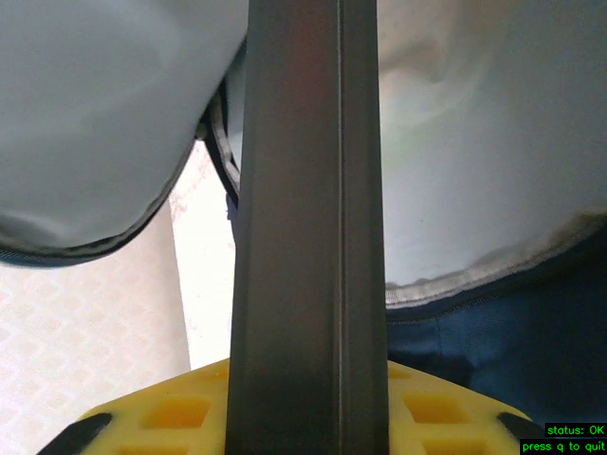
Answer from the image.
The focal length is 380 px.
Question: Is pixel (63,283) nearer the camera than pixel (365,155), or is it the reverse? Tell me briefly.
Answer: pixel (365,155)

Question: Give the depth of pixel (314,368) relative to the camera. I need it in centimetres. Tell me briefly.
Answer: I'd estimate 6.0 cm.

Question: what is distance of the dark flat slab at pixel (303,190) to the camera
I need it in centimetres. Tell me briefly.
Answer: That's 6.7 cm.

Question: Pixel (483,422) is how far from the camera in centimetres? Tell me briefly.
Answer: Looks like 6.1 cm.

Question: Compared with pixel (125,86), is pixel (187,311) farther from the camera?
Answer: yes

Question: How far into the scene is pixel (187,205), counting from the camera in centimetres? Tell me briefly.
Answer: Its depth is about 64.9 cm.

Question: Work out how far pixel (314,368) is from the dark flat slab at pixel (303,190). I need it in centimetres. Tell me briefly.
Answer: Straight line: 3.1 cm.

